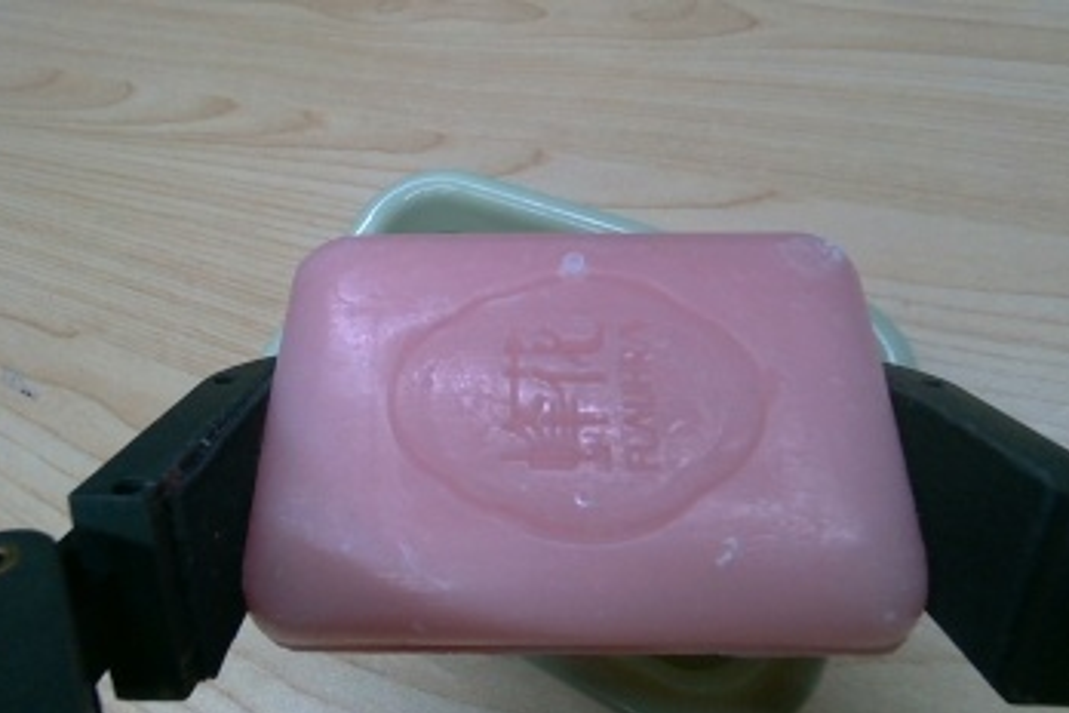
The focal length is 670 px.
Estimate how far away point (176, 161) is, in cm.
22.8
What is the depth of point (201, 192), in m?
0.219
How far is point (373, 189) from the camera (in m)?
0.204
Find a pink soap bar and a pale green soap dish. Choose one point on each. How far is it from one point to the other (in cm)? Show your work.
Pink soap bar: at (585, 441), depth ≈ 7.3 cm
Pale green soap dish: at (508, 210), depth ≈ 15.2 cm
Offset in the image plane ≈ 4.5 cm
Depth offset = 15.2 − 7.3 = 7.9 cm
Distance = √(offset in the image plane² + depth offset²) = √(4.5² + 7.9²) = 9.1 cm
